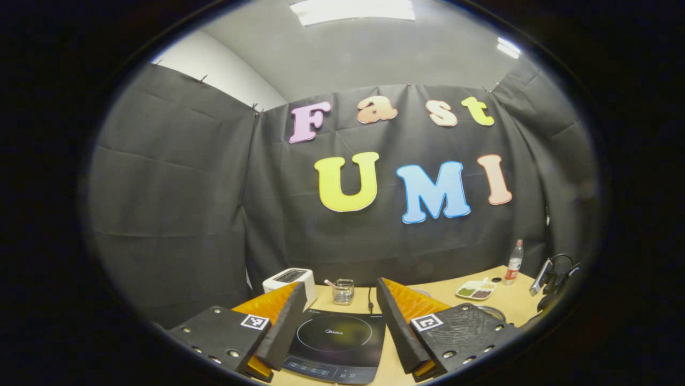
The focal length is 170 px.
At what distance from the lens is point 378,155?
87.5 cm

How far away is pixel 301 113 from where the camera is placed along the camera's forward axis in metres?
1.081

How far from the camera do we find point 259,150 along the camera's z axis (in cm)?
105.1

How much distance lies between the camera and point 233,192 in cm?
92.7

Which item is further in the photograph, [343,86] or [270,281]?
[343,86]

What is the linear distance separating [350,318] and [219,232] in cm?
82.6

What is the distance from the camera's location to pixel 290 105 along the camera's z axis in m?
1.147

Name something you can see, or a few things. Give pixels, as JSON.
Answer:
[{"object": "induction cooktop", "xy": [342, 356]}]

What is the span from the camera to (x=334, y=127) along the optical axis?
0.983m

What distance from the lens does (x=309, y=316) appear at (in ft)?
1.442

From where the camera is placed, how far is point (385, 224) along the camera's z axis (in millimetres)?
823

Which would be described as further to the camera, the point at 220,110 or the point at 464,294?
the point at 220,110

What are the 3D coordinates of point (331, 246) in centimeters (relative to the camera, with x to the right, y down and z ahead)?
(-5.7, 30.2, 86.1)

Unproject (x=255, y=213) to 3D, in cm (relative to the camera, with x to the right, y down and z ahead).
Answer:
(-54.5, 12.7, 96.3)

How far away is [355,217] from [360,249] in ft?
0.604

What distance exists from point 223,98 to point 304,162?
927 millimetres

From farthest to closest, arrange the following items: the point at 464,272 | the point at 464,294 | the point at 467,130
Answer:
the point at 467,130, the point at 464,272, the point at 464,294

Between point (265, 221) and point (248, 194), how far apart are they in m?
0.245
